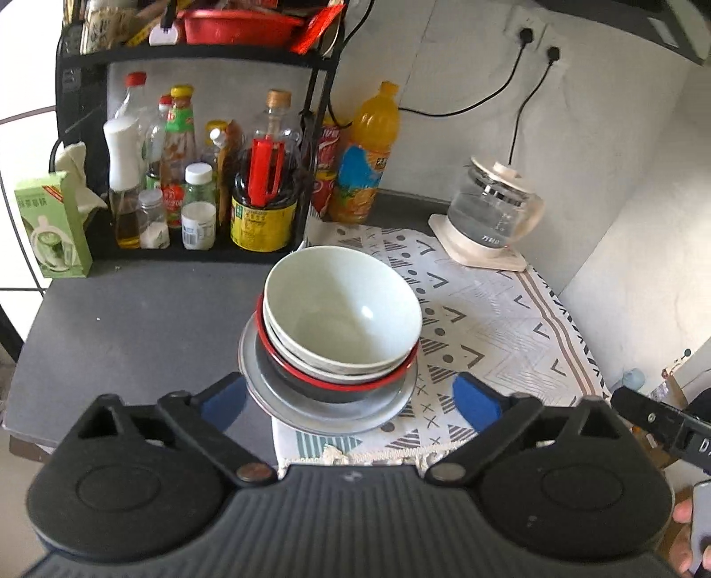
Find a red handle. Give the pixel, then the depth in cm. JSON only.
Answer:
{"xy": [265, 196], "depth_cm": 42.0}

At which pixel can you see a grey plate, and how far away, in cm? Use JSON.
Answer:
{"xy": [329, 418], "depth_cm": 31.2}

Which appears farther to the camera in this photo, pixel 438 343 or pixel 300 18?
pixel 438 343

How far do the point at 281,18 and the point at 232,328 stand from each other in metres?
0.405

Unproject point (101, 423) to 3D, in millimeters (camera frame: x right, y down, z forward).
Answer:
(-73, 37, 71)

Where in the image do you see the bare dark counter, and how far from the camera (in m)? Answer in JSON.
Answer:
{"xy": [133, 320], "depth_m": 0.368}

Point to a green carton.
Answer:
(53, 227)

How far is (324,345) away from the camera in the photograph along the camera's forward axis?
35.1 centimetres

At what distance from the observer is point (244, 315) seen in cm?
42.5

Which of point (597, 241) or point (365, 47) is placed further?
point (597, 241)

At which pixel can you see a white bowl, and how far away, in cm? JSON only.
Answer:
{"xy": [342, 311], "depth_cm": 37.3}

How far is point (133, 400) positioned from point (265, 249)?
28.4cm

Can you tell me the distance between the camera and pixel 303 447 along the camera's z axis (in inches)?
12.64

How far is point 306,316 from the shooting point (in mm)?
357

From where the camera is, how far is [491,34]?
443mm

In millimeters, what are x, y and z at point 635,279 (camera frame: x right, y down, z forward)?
(1007, -59, 855)

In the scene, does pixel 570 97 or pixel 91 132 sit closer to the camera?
pixel 91 132

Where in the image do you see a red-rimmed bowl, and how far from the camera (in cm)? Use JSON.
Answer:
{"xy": [318, 386], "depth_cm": 27.1}

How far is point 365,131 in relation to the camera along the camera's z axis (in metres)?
0.503

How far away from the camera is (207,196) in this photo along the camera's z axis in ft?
1.409

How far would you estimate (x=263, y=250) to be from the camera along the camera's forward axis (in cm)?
47.7

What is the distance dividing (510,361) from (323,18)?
0.568m

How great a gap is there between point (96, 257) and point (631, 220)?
1.500 m
